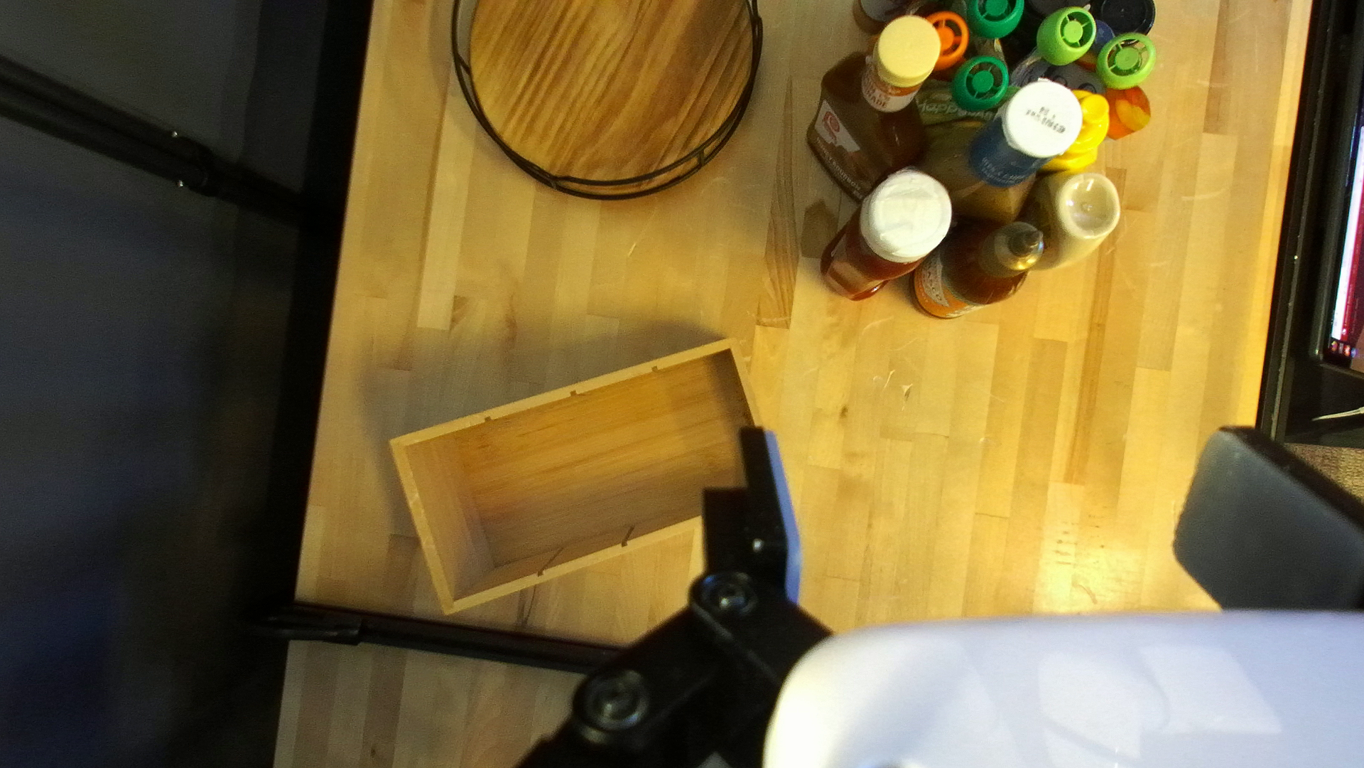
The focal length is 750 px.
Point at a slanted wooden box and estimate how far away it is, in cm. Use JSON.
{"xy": [556, 478], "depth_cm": 61.4}
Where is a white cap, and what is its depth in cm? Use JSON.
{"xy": [906, 206], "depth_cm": 46.5}
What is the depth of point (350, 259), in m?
0.628
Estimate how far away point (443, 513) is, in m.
0.537
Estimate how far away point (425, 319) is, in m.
0.627
